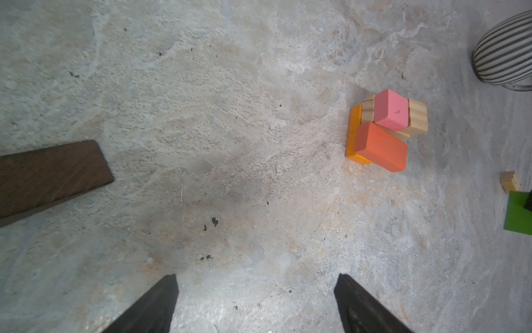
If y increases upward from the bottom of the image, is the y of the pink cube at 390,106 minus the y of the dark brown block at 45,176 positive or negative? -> Positive.
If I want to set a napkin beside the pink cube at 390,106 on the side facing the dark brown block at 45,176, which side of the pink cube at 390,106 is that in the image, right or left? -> Left.
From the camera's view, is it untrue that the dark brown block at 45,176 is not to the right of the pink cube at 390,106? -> No.
